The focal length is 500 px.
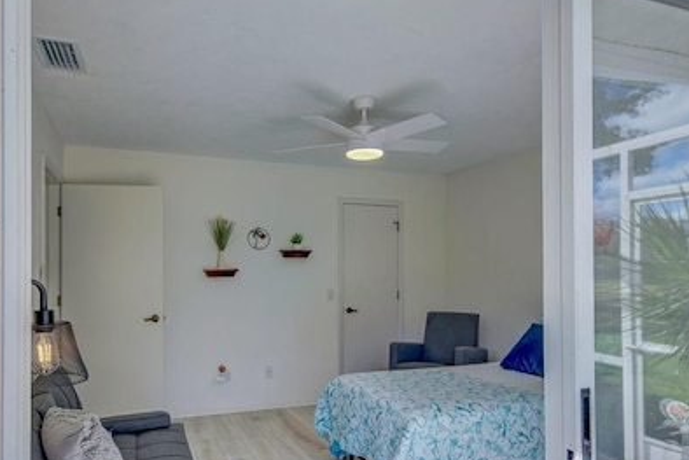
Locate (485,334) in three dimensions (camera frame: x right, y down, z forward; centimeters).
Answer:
(140, 105, 499)

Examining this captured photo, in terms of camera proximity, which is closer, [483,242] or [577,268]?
[577,268]

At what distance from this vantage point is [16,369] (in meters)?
0.74

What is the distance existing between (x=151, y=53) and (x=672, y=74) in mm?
2154

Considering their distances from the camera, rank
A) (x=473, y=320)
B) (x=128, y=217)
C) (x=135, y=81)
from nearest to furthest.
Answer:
(x=135, y=81) → (x=128, y=217) → (x=473, y=320)

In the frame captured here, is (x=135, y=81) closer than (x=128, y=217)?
Yes

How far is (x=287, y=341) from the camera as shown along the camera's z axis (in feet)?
16.4

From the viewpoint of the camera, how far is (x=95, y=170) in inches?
172

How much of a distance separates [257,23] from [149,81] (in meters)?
1.00

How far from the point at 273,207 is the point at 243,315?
1100 mm

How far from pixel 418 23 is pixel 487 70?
2.24 feet

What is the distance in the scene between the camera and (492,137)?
4.07 metres

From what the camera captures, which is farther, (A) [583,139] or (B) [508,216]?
(B) [508,216]

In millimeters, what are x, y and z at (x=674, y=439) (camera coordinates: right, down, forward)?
(822, 525, 1244)

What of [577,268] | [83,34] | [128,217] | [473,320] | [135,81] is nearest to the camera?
[577,268]

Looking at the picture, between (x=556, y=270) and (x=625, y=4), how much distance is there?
67 centimetres

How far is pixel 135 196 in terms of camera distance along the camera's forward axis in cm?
422

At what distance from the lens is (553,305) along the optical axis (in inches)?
44.2

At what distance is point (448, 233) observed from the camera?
5.69 meters

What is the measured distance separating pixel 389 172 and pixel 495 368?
2420 millimetres

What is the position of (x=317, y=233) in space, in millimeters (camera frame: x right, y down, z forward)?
(-279, 43, 5172)

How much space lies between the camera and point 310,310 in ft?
16.8

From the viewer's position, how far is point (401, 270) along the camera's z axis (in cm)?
552
